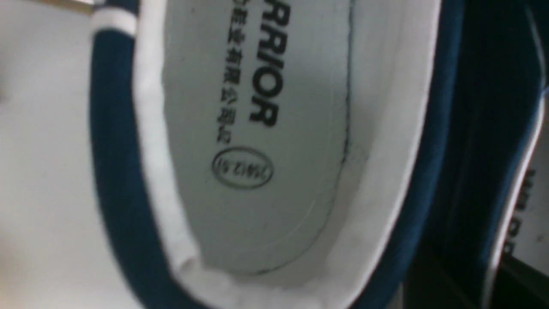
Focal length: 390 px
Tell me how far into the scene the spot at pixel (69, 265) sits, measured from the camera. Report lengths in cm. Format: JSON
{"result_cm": 18.4}
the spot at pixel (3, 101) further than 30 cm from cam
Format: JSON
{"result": false}
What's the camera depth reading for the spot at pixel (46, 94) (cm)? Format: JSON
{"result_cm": 18.6}
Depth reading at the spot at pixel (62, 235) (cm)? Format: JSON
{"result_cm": 18.4}
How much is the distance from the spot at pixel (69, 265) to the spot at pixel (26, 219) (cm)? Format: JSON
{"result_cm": 2.9}
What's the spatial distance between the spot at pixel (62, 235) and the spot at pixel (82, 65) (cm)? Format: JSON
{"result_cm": 8.2}
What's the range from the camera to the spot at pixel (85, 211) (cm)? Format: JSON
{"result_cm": 18.7}
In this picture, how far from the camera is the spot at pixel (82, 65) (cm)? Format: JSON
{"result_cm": 18.9}
